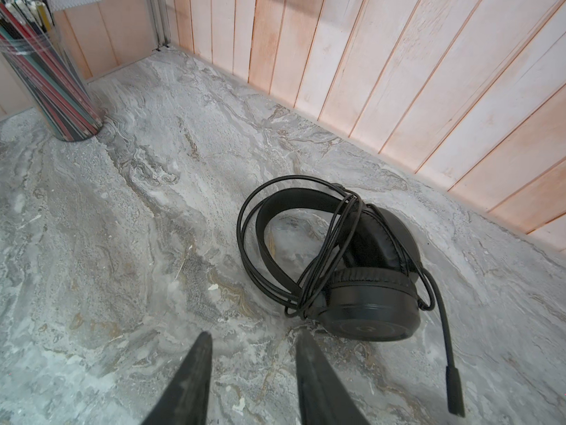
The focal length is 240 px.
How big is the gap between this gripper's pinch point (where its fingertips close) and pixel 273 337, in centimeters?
20.7

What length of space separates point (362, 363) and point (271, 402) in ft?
0.368

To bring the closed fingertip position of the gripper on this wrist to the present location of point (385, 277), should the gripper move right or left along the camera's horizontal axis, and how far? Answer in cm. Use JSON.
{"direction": "right", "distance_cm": 10.8}

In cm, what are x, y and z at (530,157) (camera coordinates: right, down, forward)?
(37.3, -7.9, 41.5)

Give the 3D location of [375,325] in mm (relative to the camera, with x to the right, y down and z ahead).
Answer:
(86, 101, 243)

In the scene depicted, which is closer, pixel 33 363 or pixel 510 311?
pixel 33 363

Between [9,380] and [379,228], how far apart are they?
40.6 cm

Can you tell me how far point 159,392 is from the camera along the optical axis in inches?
9.09

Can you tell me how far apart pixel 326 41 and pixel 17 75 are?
1.618ft

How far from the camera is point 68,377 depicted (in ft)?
0.717

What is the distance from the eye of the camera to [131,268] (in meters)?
0.284

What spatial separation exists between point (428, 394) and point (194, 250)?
12.39 inches

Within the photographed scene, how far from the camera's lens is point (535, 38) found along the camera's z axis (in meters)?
0.340

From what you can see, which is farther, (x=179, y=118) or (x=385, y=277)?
(x=179, y=118)

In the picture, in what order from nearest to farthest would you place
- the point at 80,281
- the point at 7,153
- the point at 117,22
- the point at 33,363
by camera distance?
1. the point at 33,363
2. the point at 80,281
3. the point at 7,153
4. the point at 117,22

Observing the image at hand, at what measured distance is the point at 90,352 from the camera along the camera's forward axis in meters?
0.233

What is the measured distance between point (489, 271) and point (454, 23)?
337 mm

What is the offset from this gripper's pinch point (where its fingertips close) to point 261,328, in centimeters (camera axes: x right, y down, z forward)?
(-1.4, 8.0, 18.9)

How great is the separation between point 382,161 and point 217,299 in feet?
1.268

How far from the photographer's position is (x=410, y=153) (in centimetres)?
49.7

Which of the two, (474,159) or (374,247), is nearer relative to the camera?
(374,247)

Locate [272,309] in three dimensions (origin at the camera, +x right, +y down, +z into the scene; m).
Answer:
(-0.016, 0.112, 0.297)

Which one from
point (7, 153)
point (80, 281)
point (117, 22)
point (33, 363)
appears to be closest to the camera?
point (33, 363)

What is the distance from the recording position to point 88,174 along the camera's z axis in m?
0.341

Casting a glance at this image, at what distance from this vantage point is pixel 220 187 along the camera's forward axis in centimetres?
37.8

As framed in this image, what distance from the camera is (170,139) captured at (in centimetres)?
41.2

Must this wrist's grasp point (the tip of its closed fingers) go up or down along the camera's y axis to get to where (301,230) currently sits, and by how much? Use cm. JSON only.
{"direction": "up", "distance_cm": 2.4}
